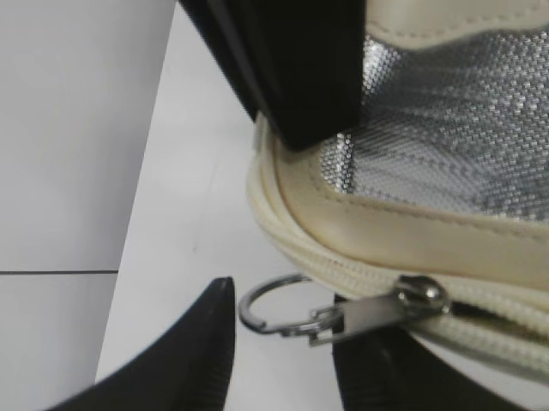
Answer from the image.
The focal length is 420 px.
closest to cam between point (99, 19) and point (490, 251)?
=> Point (490, 251).
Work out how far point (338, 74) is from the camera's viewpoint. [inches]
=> 3.7 inches.
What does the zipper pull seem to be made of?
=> Shiny metal
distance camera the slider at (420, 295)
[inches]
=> 3.5 inches.
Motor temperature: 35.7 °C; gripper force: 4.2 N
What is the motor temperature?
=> 35.7 °C
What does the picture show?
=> A close-up of a cream bag or pouch with a silvery textured panel and a metal zipper pull, between black gripper fingers over a pale surface.
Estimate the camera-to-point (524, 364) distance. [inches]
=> 3.1 inches.
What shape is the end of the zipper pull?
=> It is a rounded, open loop.
